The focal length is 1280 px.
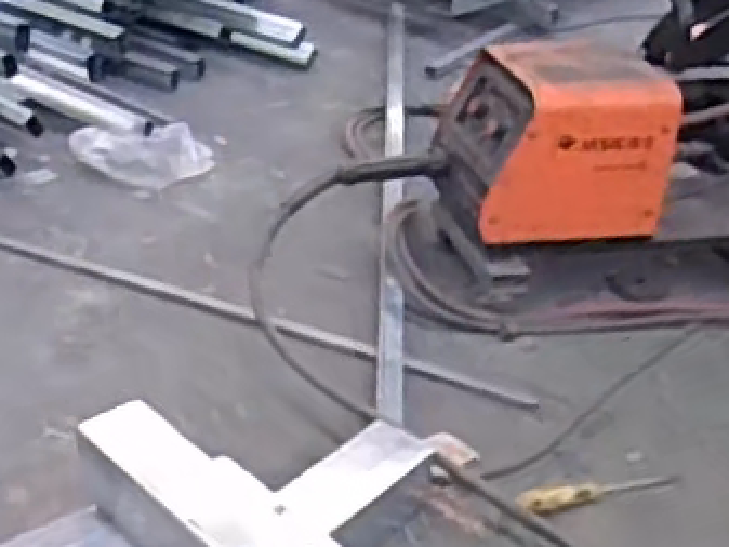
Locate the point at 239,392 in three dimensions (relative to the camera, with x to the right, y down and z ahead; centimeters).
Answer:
(-15.0, 14.2, 154.1)

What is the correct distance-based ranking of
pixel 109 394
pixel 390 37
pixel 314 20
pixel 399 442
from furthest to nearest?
pixel 314 20
pixel 390 37
pixel 109 394
pixel 399 442

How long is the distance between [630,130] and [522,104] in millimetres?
145

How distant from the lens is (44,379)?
154.1 cm

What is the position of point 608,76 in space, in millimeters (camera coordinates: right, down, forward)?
(296, -241, 1593)

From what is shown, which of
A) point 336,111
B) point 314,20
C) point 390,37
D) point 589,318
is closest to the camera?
point 589,318

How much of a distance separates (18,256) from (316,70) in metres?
0.806

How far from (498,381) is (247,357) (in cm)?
31.8

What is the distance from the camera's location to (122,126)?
2006 mm

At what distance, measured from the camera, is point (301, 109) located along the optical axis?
2146mm

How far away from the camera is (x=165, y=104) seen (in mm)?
2107

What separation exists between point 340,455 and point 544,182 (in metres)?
0.472

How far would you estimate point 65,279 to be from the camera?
171.6cm

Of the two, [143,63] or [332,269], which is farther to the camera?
[143,63]

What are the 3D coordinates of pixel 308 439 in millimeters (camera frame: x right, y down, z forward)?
(-65, 188, 1470)

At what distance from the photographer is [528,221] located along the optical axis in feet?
5.433

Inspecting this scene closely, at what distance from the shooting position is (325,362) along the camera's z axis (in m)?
1.535

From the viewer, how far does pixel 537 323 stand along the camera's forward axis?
5.517ft

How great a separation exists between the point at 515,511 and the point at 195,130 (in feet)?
2.981

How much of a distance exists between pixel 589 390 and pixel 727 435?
0.540ft

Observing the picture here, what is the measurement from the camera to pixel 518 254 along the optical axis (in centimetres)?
169.3

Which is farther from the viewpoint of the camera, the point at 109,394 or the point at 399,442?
the point at 109,394
